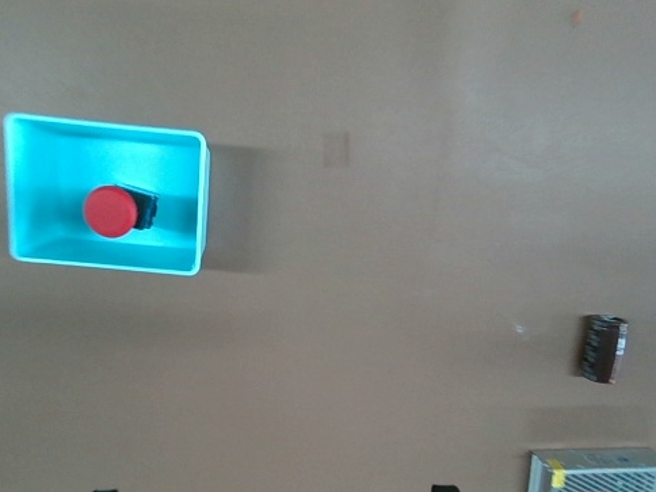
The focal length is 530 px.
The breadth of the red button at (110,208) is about 3.8 cm.
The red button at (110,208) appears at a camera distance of 38.5 cm.
